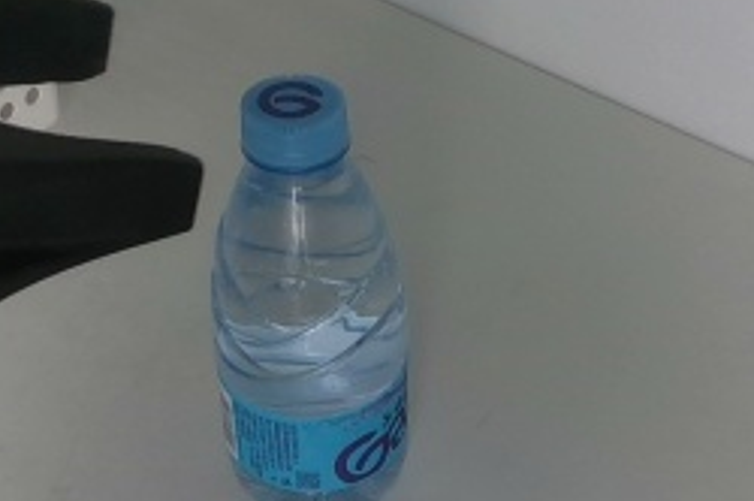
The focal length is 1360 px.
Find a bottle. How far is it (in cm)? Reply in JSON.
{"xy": [306, 285], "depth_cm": 42.2}
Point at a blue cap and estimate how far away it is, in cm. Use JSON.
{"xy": [294, 104], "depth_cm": 40.7}
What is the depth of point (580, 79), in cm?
70.9
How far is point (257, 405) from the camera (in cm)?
45.2
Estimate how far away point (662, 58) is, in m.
0.663
